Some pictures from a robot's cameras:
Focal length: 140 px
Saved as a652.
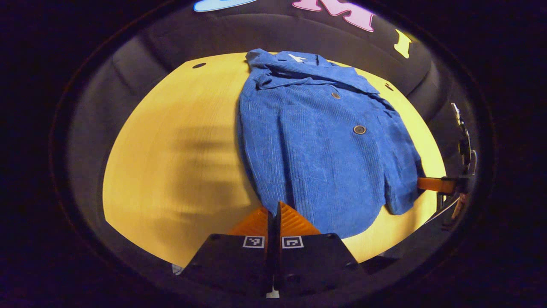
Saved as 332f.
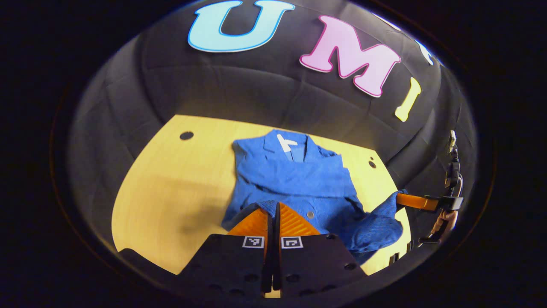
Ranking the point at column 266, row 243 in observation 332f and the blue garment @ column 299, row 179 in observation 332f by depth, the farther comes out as the blue garment @ column 299, row 179 in observation 332f.
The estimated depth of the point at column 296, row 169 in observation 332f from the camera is 375 mm.
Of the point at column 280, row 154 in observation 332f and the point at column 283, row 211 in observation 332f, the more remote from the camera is the point at column 280, row 154 in observation 332f.
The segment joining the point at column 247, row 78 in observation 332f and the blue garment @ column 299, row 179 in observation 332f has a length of 397 mm.
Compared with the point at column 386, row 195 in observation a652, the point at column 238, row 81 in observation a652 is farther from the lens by 110 mm.
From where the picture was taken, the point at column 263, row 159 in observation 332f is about 368 mm away.
